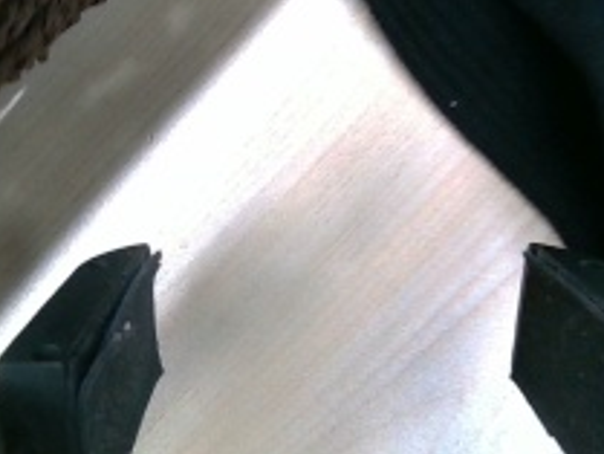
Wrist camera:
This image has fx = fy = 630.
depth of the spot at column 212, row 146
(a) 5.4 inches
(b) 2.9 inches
a
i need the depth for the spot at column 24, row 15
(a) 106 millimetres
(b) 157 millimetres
a
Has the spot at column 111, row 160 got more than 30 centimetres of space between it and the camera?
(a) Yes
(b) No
b
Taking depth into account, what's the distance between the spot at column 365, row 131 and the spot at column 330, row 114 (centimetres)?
0.9 centimetres.
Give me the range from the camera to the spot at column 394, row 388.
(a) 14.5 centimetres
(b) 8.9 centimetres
a
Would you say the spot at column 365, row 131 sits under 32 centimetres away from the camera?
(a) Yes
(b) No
a
